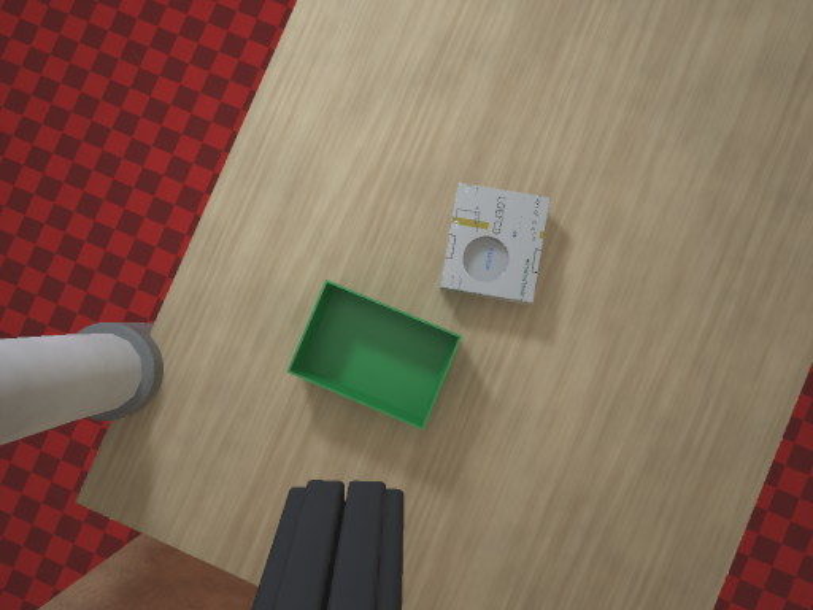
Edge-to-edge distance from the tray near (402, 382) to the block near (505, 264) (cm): 3.2
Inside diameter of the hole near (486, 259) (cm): 4.1
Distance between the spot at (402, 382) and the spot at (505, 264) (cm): 14.3
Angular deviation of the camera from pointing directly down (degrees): 3
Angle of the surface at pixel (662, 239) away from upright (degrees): 90
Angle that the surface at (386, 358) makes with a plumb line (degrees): 90
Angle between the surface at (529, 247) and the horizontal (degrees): 0
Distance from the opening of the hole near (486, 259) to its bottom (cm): 1.1
